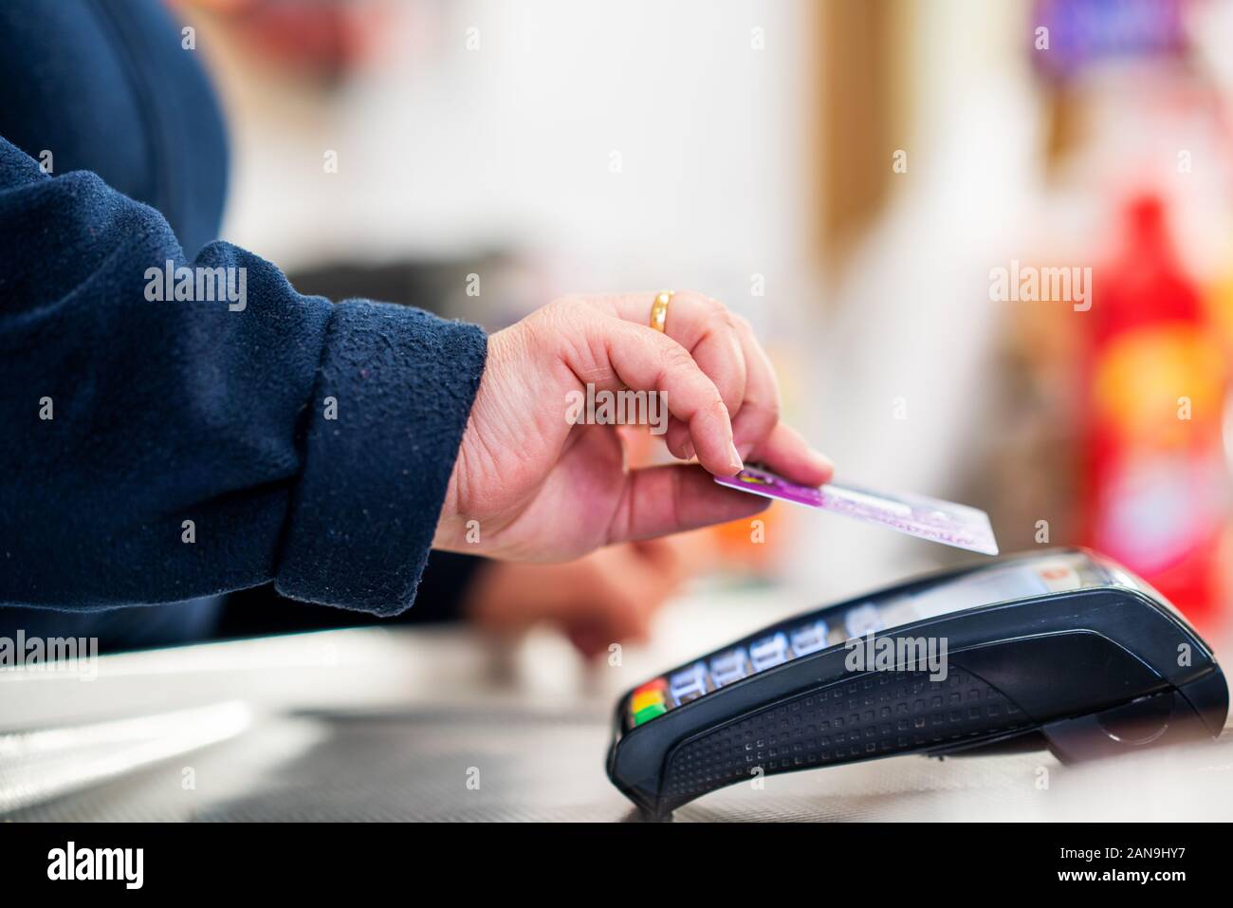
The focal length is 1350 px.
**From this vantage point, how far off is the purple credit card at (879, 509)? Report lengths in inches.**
About 16.4in.

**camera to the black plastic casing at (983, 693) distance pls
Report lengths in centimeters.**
36.3cm.

